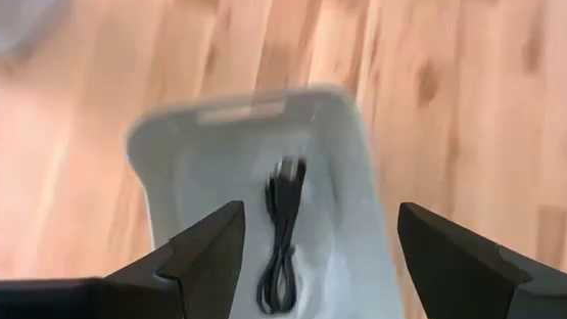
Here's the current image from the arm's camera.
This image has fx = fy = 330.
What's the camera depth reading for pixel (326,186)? ~28 cm
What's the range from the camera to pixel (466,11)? ~31 cm
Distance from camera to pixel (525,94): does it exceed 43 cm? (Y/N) N
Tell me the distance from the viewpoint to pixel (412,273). ~9 cm
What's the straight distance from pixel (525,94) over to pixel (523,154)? ~6 cm
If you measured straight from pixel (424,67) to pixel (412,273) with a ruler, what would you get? ~26 cm
